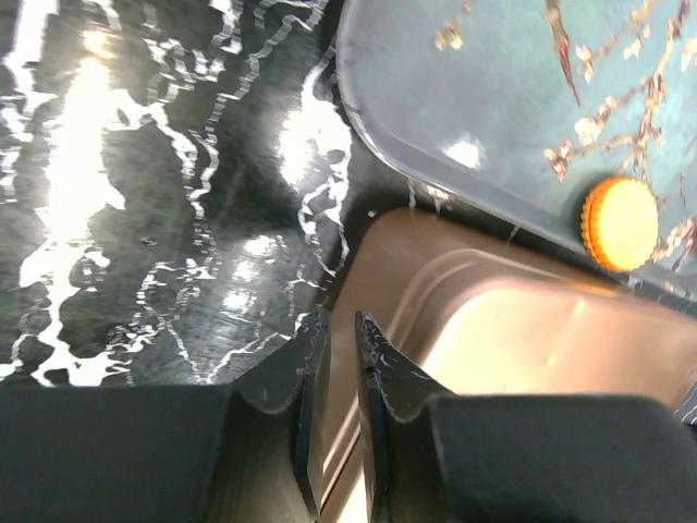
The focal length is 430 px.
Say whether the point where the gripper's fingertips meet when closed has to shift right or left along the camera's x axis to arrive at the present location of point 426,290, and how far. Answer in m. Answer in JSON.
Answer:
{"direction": "right", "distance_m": 0.028}

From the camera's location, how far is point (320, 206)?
18.5cm

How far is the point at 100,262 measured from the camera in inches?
6.60

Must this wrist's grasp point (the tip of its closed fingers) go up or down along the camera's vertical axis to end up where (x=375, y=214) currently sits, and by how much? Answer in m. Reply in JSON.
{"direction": "up", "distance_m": 0.043}

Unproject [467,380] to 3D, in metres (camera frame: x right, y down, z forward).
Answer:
(0.042, 0.041, 0.150)

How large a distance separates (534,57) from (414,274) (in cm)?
10.9

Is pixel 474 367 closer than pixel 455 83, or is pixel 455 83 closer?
pixel 474 367

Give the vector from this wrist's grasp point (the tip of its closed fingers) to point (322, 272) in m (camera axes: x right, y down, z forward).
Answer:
(-0.011, -0.016, 0.050)

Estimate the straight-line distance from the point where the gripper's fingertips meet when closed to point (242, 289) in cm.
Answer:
6.3

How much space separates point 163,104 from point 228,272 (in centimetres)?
7.1

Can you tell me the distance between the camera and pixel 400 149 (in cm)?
17.2

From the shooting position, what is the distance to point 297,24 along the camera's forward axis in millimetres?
152

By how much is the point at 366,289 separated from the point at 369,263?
0.45 inches

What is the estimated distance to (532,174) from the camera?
0.203 m

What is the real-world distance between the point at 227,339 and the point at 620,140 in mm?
216

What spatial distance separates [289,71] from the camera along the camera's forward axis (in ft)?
0.519

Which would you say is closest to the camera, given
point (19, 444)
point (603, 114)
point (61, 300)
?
point (19, 444)

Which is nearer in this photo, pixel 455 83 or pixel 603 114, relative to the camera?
pixel 455 83

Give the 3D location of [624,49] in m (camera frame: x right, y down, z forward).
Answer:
(0.123, -0.097, 0.188)

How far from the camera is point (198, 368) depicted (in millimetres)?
202

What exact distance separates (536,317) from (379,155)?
82 millimetres

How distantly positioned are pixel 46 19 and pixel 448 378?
17.4 cm

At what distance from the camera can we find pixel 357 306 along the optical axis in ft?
0.606

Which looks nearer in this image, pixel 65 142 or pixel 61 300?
pixel 65 142

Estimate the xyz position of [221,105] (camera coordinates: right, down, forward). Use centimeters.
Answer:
(-4.8, -5.9, 15.6)

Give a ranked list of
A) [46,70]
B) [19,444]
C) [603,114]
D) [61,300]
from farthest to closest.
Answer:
[603,114]
[61,300]
[46,70]
[19,444]

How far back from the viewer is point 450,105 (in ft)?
0.582
